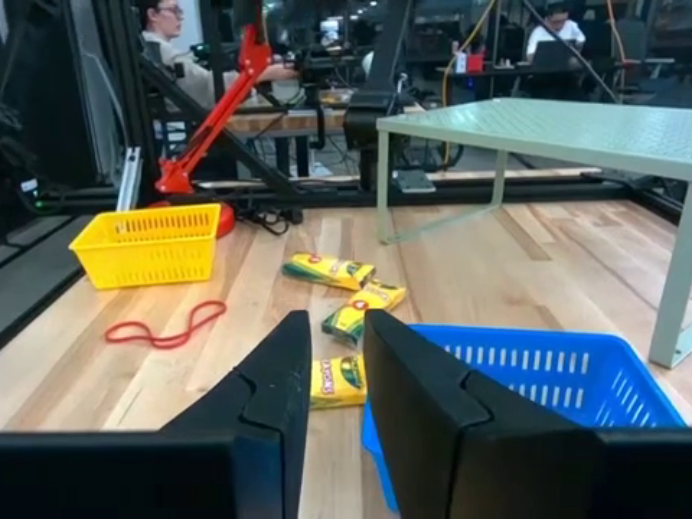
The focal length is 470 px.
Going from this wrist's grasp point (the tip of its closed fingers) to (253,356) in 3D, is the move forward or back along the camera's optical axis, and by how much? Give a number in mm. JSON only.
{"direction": "back", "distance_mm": 31}

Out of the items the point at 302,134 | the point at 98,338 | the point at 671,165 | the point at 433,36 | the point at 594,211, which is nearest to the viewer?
the point at 671,165

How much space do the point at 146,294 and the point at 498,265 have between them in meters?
0.386

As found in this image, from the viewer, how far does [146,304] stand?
46.5 cm

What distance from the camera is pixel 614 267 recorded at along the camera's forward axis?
525 mm

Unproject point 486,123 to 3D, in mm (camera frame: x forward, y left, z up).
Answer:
(489, -142, 139)

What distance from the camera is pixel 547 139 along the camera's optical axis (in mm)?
401

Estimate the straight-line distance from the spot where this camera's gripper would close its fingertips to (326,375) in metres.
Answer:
0.233

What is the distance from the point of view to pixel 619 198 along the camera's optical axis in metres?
0.730

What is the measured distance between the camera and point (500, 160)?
684mm

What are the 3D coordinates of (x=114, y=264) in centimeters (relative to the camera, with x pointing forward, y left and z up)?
(48.3, 25.0, -0.5)

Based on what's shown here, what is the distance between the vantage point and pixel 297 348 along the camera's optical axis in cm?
8.3

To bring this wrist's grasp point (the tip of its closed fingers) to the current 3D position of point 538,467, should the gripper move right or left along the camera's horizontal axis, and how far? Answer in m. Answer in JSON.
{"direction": "right", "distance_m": 0.018}

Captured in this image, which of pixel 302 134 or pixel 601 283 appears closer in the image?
pixel 601 283

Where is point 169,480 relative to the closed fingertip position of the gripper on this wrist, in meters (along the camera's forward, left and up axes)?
(-0.078, 0.012, 0.002)

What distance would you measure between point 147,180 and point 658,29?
4.134 m

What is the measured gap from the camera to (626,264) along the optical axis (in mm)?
528

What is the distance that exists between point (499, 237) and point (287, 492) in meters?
0.579

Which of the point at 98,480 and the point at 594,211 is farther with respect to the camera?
the point at 594,211

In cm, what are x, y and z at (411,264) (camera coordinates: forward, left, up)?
(53.9, -7.3, -0.5)

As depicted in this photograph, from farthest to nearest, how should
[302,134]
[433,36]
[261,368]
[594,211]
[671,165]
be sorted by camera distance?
[433,36] → [302,134] → [594,211] → [671,165] → [261,368]

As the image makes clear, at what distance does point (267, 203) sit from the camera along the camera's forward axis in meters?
0.715

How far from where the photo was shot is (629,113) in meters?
0.509

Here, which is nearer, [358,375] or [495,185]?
[358,375]

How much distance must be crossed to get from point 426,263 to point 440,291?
6.6 centimetres

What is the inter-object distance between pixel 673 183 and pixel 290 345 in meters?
0.816

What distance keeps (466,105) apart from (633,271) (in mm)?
270
